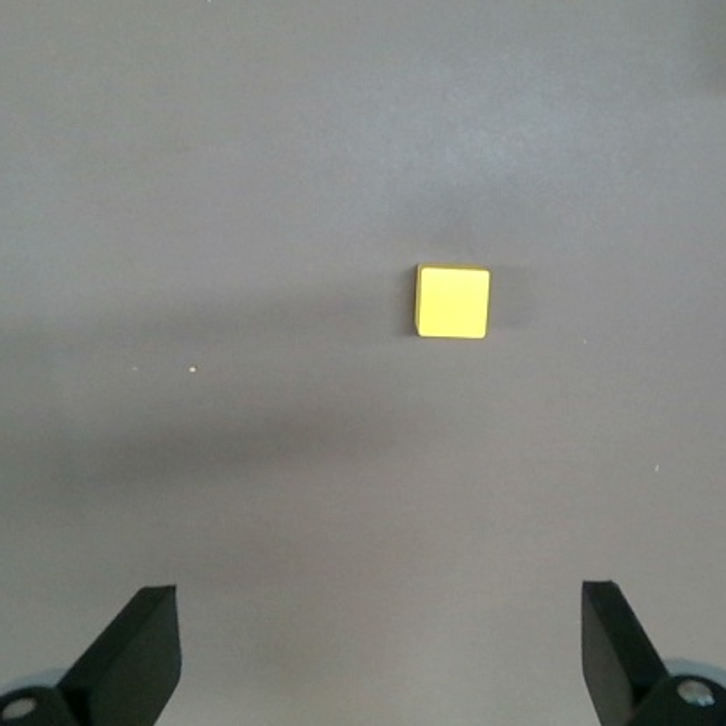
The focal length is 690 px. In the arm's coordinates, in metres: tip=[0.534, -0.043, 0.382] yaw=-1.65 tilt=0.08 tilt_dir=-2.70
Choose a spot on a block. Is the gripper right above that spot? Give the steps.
Block: pixel (452, 301)
Going straight down, the gripper lands at: (387, 333)
Error right in the picture: about 0.048 m
Error up in the picture: about 0.029 m
Picture right, in the arm's axes = (cos(yaw), sin(yaw)) = (cos(-1.65), sin(-1.65)) = (-0.079, -0.997)
Picture up, in the arm's axes = (-sin(yaw), cos(yaw)) = (0.997, -0.079)
Move = error right * picture right + error up * picture up = 0.048 * (-0.079, -0.997) + 0.029 * (0.997, -0.079) = (0.025, -0.050) m
New position = tip + move = (0.534, -0.043) + (0.025, -0.050) = (0.559, -0.093) m
Distance to move = sqrt(0.025^2 + (-0.050)^2) = 0.056 m
Lined up (within 0.02 m)? 0.056 >= 0.02, so no
